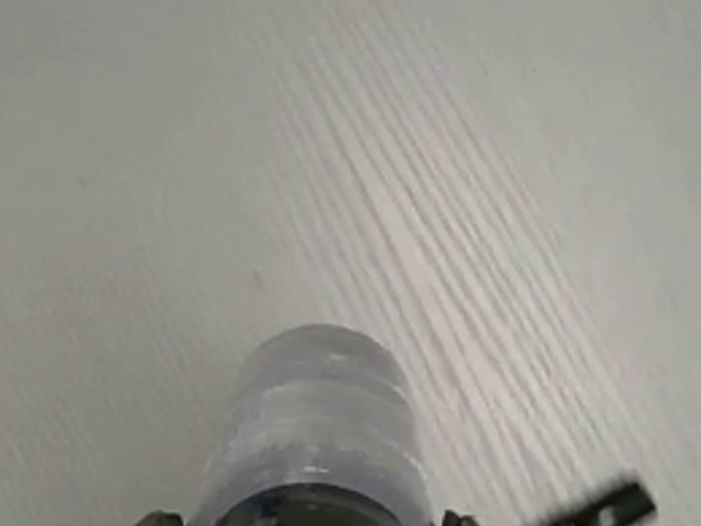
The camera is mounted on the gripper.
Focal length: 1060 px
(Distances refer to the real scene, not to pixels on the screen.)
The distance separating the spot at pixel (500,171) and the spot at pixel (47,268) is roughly sixteen centimetres.
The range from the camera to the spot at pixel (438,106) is thirty-seven centimetres.
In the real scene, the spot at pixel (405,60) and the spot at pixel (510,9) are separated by four centimetres, point to point.
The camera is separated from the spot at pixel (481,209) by thirty-six centimetres.
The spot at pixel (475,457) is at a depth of thirty-five centimetres.
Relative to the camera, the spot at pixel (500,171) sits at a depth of thirty-six centimetres.
